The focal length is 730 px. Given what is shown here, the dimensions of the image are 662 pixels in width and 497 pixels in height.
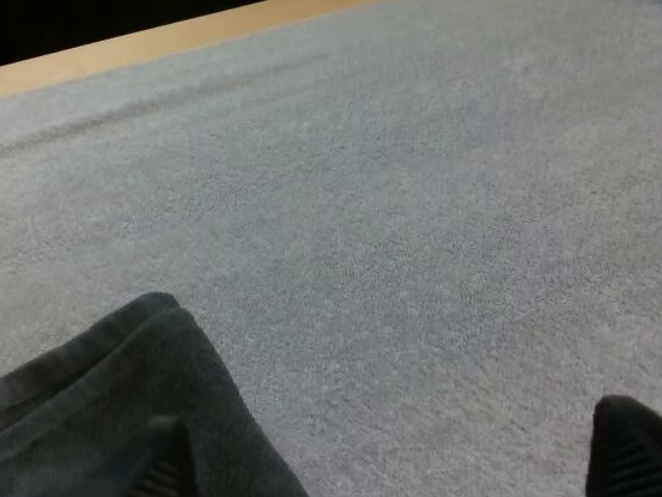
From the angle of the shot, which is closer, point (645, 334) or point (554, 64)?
point (645, 334)

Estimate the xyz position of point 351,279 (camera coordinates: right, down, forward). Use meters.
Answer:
(0.011, 0.017, 0.394)

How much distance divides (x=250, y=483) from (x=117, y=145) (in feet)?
0.896

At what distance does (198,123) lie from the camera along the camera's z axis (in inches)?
19.78

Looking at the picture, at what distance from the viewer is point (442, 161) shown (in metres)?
0.458

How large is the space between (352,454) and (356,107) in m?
0.265

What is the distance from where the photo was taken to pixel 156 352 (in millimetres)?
345

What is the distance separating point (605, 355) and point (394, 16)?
1.167 feet

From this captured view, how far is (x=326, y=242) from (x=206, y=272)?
0.069 m

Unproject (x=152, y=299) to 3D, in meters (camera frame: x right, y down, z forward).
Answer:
(-0.093, 0.027, 0.384)

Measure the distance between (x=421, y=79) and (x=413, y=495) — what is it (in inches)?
12.50

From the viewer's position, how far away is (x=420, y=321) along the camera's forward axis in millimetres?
370

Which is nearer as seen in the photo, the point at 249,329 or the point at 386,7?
the point at 249,329

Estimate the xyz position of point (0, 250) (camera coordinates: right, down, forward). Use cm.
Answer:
(-18.9, 0.2, 43.0)

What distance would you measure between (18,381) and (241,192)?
0.169m

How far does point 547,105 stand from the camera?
0.495 metres

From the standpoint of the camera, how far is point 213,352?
360mm

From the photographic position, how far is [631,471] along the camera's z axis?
0.088 m

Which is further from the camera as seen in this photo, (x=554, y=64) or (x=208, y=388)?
(x=554, y=64)

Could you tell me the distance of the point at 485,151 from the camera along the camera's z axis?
1.518 feet

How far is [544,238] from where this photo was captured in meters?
0.403
